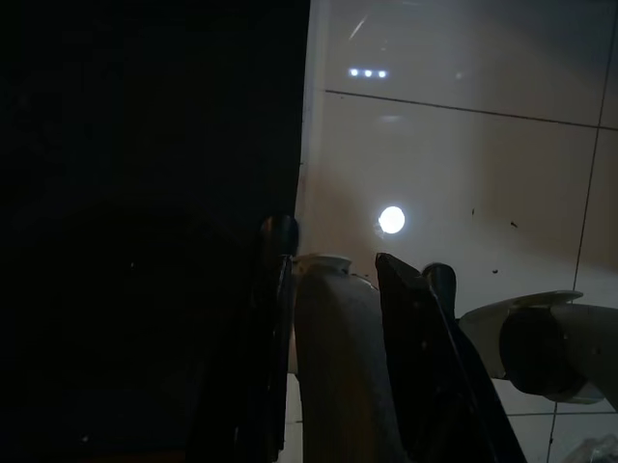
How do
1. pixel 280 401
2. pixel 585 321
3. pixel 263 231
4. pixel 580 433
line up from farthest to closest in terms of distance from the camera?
pixel 580 433
pixel 263 231
pixel 585 321
pixel 280 401

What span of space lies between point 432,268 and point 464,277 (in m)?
0.073

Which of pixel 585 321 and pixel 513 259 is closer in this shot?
pixel 585 321

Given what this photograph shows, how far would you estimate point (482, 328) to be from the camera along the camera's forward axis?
1.434ft

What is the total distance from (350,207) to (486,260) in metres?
0.284

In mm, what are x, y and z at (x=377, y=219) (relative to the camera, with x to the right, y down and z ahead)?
(113, -18, 695)

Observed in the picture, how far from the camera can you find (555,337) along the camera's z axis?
344 millimetres

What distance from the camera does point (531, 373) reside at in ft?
1.167

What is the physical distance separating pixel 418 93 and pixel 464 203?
215 mm

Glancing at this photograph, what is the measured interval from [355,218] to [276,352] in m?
0.622

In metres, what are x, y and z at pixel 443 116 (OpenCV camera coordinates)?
(0.233, -0.203, 0.703)

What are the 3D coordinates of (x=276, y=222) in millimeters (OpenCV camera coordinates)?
(-60, -12, 654)

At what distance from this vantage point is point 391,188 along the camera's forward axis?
0.695 m

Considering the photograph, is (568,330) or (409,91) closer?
(568,330)

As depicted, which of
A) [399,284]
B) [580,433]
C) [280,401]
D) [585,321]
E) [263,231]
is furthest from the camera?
[580,433]

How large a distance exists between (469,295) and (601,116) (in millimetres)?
436

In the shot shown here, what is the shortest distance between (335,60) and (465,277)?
45.4cm

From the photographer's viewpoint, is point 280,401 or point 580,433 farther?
point 580,433

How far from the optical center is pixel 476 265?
0.736 metres

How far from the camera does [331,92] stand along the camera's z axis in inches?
26.08

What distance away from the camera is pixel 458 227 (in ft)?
2.370

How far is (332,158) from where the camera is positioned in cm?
67.2

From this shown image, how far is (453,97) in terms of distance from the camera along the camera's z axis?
70.4cm
